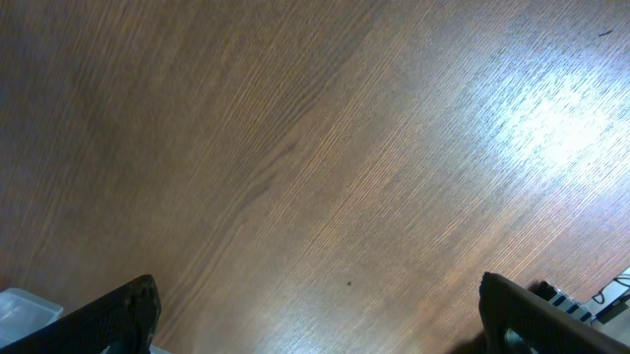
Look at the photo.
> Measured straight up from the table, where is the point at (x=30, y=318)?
2 centimetres
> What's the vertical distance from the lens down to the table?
30 centimetres
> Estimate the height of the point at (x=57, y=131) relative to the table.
0 centimetres
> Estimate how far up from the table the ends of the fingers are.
22 centimetres
